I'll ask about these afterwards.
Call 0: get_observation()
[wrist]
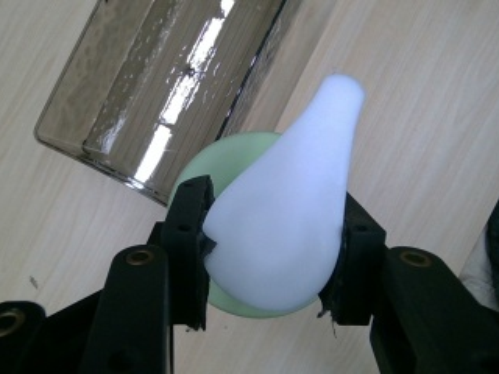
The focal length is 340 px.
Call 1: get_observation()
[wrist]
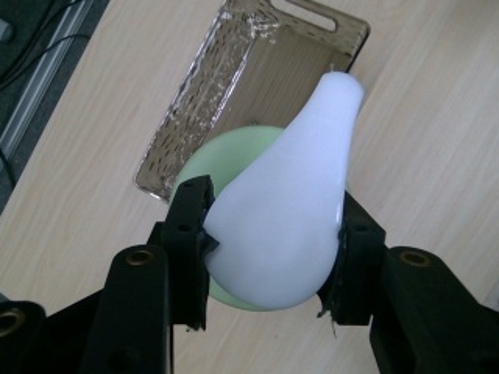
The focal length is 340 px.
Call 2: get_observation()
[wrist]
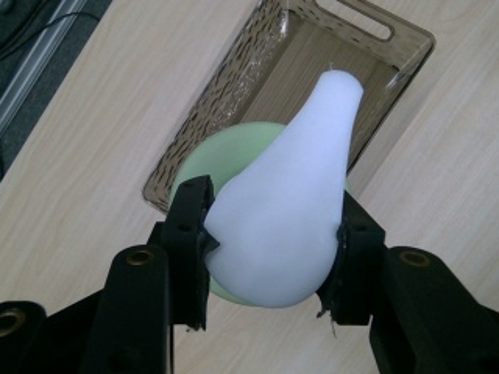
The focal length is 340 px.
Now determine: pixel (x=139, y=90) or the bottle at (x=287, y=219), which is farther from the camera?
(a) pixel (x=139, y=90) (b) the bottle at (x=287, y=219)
(a)

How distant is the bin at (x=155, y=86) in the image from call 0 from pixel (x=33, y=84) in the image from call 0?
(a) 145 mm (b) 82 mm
(a)

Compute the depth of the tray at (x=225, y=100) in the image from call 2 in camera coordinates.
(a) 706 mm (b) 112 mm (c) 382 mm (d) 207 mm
(c)

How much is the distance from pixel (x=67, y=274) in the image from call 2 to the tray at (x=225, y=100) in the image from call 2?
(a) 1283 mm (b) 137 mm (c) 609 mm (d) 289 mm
(d)

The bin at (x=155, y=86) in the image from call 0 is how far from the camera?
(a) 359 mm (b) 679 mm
(a)

